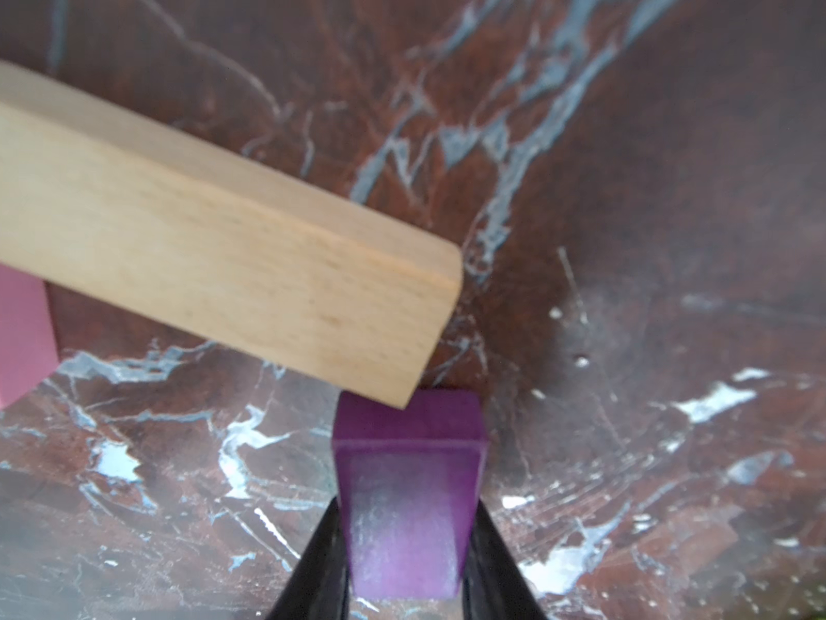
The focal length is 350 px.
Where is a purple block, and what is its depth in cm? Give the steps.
Pixel: (410, 457)
Edge pixels: (339, 494), (478, 494)
Apparent span = 478 − 339 = 139 px
Actual span ≈ 2.8 cm
Distance = focal length × actual span / apparent span = 350 × 2.8 / 139 = 7.1 cm
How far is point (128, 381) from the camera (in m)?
0.09
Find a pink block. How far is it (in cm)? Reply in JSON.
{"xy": [10, 341], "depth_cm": 7.1}
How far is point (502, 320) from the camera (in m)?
0.07
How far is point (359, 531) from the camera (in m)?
0.08
